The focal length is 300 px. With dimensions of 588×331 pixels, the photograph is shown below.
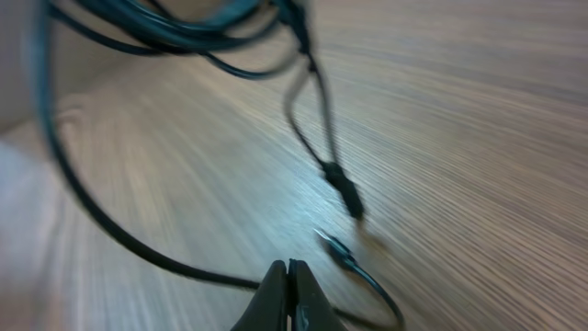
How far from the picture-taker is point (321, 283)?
185 millimetres

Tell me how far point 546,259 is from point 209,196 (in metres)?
0.242

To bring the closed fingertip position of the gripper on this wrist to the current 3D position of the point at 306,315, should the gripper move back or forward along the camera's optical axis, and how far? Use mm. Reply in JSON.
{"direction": "back", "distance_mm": 35}

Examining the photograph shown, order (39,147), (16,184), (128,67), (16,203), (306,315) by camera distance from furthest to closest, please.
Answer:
(128,67) → (39,147) → (16,184) → (16,203) → (306,315)

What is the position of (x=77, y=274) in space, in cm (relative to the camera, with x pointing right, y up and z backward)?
(-19.4, -10.0, -26.9)

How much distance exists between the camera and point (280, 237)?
0.716 ft

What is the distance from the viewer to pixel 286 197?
24.3 centimetres

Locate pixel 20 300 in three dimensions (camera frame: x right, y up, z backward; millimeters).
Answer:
(-249, -125, -273)

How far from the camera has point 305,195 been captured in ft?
0.777

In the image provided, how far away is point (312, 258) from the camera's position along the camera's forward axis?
198 millimetres

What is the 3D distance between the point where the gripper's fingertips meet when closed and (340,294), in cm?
9.7

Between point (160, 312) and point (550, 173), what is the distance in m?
0.273

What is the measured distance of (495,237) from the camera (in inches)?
6.58

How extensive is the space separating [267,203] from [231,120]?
0.475 ft

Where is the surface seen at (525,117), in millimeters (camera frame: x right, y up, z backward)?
(169, 34, -213)

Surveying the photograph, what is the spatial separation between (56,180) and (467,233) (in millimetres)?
491

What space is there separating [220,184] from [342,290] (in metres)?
0.154

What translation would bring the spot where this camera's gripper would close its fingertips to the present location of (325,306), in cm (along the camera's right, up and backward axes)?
(0.8, 0.4, 3.1)

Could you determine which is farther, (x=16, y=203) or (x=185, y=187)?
(x=16, y=203)

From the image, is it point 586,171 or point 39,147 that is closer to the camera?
point 586,171

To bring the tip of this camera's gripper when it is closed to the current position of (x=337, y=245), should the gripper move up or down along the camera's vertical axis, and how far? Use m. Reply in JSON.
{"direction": "down", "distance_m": 0.019}

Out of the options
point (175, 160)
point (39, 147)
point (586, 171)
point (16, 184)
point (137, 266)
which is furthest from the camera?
point (39, 147)

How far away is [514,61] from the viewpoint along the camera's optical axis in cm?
25.4

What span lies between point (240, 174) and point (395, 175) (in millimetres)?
139

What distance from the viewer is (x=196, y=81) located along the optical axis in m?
0.470

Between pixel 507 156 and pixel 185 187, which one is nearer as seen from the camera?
pixel 507 156

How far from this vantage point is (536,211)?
0.555 ft
